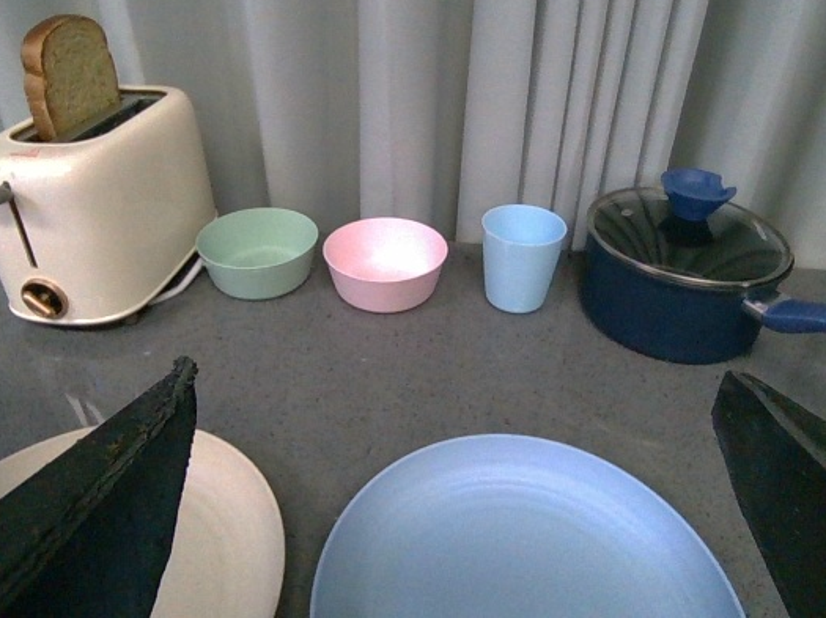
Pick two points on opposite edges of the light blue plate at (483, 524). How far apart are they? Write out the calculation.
Real span ≈ 20.6 cm
Edges: (334, 526), (689, 526)
Apparent span = 689 - 334 = 355 px
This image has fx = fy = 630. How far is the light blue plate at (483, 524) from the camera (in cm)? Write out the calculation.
Depth = focal length * real span / apparent span = 630 * 20.6 / 355 = 36.6 cm
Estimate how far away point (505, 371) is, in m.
0.512
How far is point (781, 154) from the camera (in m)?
0.611
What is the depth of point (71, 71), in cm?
54.6
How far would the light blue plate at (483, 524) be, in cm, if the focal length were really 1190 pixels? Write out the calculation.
Depth = focal length * real span / apparent span = 1190 * 20.6 / 355 = 69.1 cm
